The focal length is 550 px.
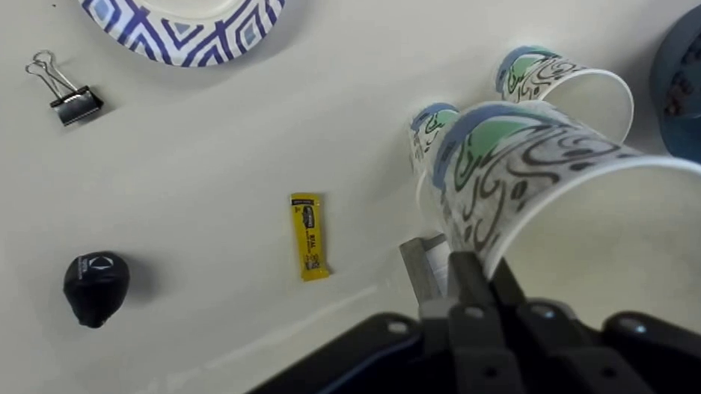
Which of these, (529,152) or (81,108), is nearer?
(529,152)

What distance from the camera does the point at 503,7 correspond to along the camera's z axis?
1.531 ft

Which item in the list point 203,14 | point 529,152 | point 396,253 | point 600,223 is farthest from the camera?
point 396,253

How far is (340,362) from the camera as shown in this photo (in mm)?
107

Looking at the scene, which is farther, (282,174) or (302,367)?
(282,174)

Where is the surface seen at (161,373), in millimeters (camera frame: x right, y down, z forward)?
(-217, 204, 638)

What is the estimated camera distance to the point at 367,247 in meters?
0.582

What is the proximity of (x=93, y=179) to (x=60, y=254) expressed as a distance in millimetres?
92

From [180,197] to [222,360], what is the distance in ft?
0.742

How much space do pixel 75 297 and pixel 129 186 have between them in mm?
111

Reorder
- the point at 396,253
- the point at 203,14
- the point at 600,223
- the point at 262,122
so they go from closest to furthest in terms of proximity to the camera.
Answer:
the point at 600,223 < the point at 203,14 < the point at 262,122 < the point at 396,253

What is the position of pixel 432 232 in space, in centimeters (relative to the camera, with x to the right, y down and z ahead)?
(8.8, 3.8, 58.2)

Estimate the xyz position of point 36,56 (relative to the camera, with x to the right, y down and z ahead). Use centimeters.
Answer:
(-24.0, -10.7, 44.1)

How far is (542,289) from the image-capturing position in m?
0.224

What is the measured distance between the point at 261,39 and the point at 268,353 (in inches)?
14.36

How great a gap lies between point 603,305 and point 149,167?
1.348ft

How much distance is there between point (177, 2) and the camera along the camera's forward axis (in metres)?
0.433

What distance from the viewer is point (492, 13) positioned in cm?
46.8

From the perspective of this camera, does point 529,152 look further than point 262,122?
No

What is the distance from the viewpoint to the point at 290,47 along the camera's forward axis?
0.461 metres

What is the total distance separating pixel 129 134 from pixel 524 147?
395 mm

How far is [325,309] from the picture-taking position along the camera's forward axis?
0.621m

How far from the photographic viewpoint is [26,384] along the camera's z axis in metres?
0.619
